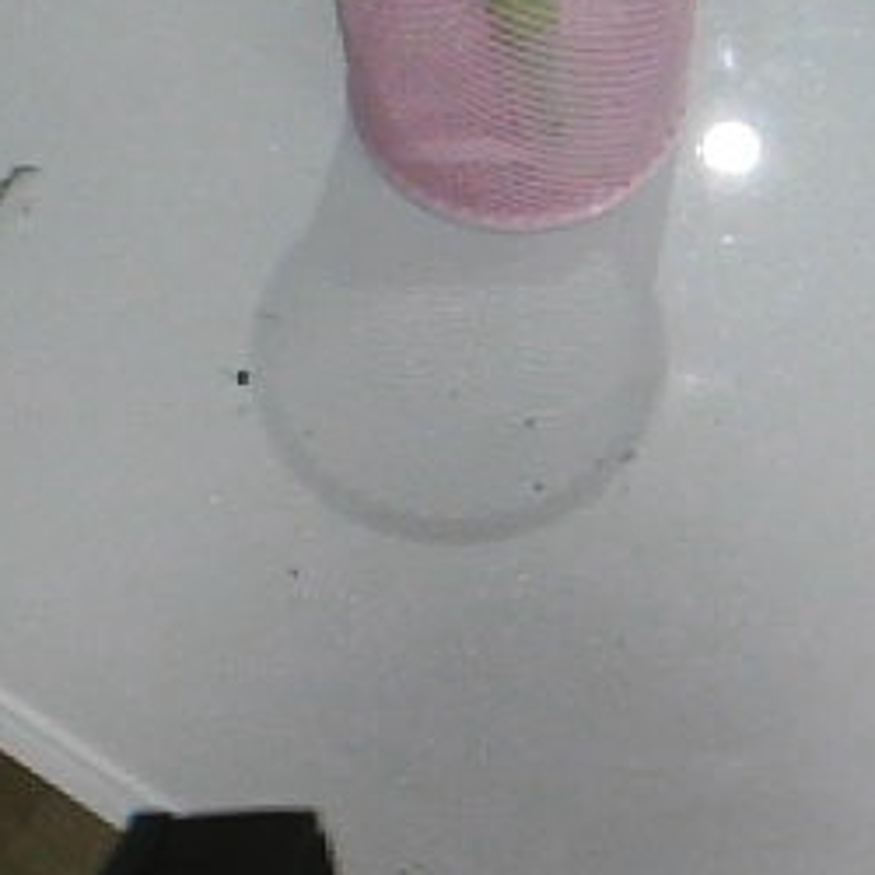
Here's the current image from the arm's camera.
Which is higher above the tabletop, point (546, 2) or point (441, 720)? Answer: point (546, 2)
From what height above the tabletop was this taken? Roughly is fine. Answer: about 354 mm
